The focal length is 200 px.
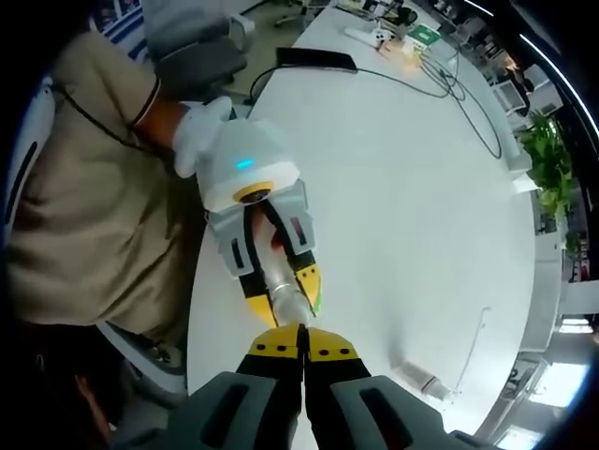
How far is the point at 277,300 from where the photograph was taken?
18.3 cm

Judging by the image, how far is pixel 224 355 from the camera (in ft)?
0.668

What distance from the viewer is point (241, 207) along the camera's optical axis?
0.546 ft

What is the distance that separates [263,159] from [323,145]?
7.19 inches

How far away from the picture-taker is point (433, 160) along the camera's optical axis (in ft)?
1.014

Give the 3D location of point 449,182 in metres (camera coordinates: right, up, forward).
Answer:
(0.283, 0.096, 0.311)

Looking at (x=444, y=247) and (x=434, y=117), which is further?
(x=434, y=117)

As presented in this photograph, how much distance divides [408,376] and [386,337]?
0.075 metres

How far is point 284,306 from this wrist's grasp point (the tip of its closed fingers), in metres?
0.060

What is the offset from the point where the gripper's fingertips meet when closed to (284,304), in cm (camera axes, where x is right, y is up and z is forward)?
(-3.3, -1.3, 4.9)

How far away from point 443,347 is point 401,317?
150 mm

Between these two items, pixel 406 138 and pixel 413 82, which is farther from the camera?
pixel 413 82

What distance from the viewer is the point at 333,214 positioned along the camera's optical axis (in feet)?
0.824

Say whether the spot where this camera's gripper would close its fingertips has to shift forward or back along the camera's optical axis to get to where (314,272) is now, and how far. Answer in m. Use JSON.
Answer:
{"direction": "forward", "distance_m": 0.055}

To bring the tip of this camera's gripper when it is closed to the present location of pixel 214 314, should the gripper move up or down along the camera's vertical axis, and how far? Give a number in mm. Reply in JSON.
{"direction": "down", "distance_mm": 48}

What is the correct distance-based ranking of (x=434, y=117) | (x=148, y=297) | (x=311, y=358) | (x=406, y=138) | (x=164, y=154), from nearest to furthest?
(x=311, y=358) < (x=148, y=297) < (x=164, y=154) < (x=406, y=138) < (x=434, y=117)

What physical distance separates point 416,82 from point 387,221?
1.407 feet

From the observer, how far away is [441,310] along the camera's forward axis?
0.882 ft

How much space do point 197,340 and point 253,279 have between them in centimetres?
14.0

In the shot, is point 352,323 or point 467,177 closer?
point 352,323

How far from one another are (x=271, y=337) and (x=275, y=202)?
0.383ft

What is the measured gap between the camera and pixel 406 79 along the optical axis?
347 millimetres

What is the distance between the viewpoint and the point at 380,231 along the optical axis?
261mm

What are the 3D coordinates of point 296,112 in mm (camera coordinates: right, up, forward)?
(-17, 179, 263)

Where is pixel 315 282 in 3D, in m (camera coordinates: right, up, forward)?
(0.008, -0.048, 0.182)

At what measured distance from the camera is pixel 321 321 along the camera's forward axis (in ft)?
0.754

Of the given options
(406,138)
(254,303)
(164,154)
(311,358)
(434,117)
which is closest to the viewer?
(311,358)
